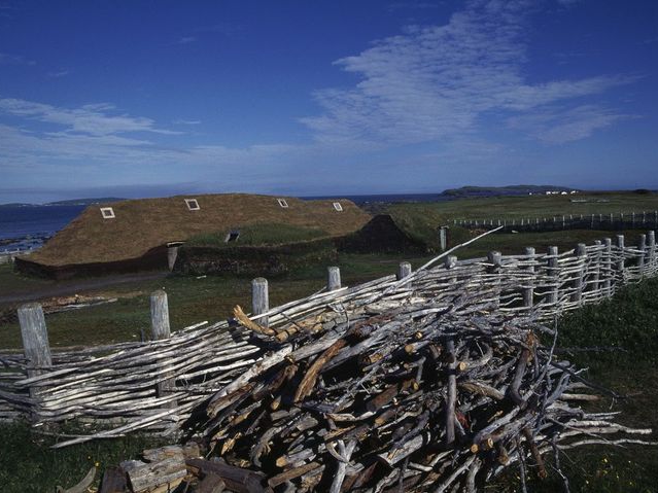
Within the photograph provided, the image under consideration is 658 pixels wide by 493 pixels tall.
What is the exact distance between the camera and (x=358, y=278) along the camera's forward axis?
1550 centimetres

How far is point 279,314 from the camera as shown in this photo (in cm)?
571

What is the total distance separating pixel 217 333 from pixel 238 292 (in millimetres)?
9408

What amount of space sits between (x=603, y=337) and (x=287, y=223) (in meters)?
17.7

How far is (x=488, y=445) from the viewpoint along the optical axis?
14.0 feet

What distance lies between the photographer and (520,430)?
4.60 m

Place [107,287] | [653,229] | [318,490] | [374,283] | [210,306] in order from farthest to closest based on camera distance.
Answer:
[653,229], [107,287], [210,306], [374,283], [318,490]

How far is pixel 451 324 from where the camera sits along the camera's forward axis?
5.14 metres

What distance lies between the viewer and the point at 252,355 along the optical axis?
18.5 ft

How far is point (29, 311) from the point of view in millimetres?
5354

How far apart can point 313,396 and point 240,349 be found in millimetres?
1164

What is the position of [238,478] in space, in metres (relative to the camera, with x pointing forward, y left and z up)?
(4.34, 0.77, -1.98)

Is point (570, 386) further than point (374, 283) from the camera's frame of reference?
No

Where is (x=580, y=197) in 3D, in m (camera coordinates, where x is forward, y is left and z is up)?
(76.11, -38.47, 7.55)

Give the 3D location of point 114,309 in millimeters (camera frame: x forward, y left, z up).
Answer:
(13987, 5864, -1724)

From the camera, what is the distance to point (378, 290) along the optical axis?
6.40 metres

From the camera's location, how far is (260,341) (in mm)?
5571

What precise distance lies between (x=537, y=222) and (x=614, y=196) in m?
54.5

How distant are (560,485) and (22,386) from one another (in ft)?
17.6

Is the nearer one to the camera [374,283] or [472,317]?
[472,317]

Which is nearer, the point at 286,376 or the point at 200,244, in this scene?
the point at 286,376

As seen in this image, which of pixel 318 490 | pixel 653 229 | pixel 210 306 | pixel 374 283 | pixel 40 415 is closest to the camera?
pixel 318 490

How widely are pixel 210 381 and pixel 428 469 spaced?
97.3 inches
